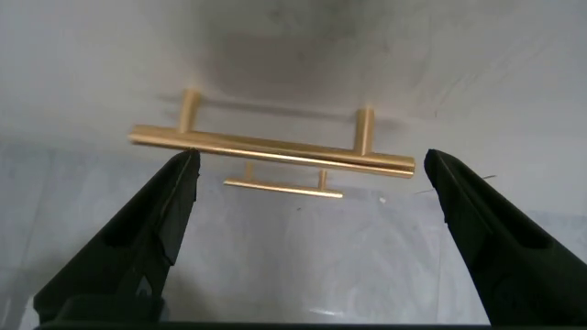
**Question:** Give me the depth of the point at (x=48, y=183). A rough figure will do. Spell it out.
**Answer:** fifty-eight centimetres

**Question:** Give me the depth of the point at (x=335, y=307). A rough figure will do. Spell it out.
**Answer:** fifty-three centimetres

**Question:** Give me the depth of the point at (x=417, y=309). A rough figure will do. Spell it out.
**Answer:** fifty-three centimetres

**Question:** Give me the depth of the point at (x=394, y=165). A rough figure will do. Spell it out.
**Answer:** sixteen centimetres

